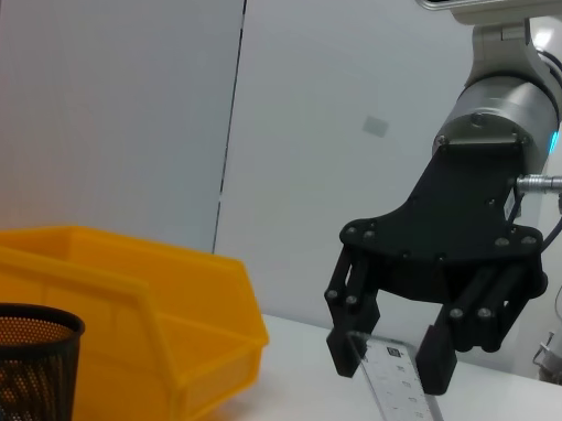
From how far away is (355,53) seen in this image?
844 mm

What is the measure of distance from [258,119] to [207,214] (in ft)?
0.469

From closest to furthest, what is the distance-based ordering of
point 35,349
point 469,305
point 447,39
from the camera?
1. point 469,305
2. point 35,349
3. point 447,39

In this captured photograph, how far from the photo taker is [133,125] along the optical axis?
0.708 meters

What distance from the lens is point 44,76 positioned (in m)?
0.579

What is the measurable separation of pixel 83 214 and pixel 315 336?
322 millimetres

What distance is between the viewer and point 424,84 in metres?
0.819

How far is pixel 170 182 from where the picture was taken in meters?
0.792

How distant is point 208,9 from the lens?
0.807 metres

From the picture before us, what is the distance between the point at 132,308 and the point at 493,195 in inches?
9.63

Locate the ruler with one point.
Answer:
(414, 412)

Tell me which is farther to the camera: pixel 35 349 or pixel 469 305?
pixel 35 349

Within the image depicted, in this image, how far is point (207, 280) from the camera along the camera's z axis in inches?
22.71

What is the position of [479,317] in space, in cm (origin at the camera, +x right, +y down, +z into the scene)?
(8.8, 4.8, 30.0)

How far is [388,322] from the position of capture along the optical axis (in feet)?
2.768

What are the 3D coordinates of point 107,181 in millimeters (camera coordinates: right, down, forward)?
(-176, -30, 682)

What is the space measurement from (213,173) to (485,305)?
0.616 m

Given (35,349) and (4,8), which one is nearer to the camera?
(35,349)
